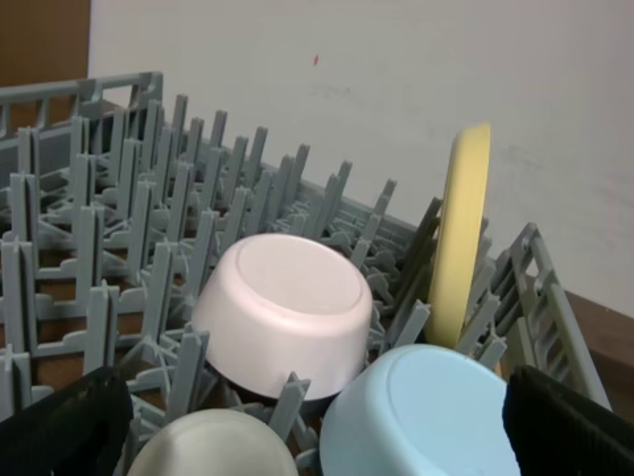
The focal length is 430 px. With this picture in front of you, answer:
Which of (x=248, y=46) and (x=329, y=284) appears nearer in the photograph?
(x=329, y=284)

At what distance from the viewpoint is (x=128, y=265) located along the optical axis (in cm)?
34.1

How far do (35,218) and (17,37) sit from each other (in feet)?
1.32

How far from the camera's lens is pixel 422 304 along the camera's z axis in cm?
28.3

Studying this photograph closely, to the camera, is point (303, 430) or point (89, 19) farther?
point (89, 19)

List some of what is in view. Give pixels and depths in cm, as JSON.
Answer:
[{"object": "cup", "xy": [213, 447], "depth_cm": 14.4}]

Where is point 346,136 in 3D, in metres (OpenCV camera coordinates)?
(0.041, -0.141, 0.599)

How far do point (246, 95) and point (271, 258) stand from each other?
41.3 centimetres

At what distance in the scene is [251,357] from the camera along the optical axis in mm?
233

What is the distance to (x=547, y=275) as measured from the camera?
0.37m

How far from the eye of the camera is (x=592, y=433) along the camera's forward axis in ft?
0.22

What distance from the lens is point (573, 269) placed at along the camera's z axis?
58.4 cm

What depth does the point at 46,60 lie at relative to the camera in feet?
1.94

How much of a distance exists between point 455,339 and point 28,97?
0.40 metres

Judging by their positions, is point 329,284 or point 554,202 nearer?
point 329,284

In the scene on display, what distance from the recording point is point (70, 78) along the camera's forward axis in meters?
0.64

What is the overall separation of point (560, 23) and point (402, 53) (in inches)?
7.03

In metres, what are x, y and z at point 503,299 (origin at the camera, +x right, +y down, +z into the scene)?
(0.192, 0.063, 0.442)
